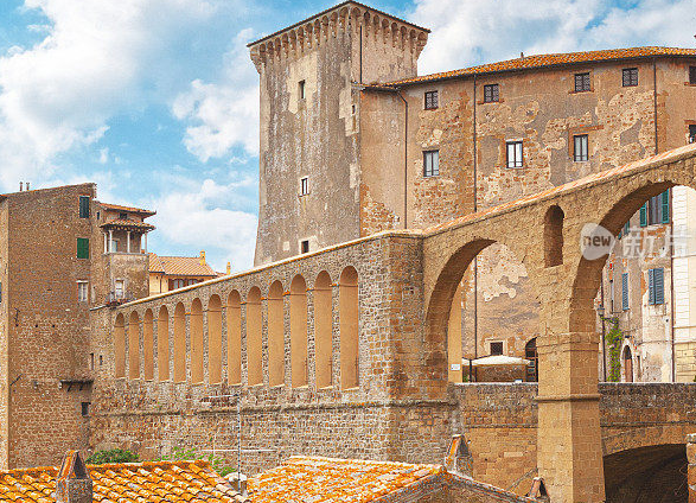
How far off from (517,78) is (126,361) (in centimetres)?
2101

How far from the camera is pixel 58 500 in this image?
498 inches

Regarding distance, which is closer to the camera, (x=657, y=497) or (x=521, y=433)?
(x=521, y=433)

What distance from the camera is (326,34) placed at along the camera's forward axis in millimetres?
42720

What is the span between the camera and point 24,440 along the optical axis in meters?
49.0

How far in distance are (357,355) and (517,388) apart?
6.08 m

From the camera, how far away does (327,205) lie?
42101 mm

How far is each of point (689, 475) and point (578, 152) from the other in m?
32.7

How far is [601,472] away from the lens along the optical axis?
69.6 feet

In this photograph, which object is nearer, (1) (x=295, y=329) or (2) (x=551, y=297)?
(2) (x=551, y=297)

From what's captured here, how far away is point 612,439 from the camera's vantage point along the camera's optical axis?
23183 mm

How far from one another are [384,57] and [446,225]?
18.3m

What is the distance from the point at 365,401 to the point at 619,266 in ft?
54.5

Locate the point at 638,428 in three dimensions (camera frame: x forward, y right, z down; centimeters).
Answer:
(2348, 646, 394)

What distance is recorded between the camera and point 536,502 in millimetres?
15510

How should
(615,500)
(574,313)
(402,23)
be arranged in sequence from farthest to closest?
(402,23)
(615,500)
(574,313)

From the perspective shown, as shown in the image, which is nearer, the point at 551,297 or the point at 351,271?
the point at 551,297

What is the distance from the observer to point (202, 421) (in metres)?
36.8

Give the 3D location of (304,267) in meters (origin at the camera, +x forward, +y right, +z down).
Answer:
(30.46, -1.26, 0.46)

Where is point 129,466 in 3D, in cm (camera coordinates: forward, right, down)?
(1403, -287, 283)

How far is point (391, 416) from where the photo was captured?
2560 cm

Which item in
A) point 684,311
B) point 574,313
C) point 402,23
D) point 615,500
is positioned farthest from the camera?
point 402,23

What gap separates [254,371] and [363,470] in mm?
16784
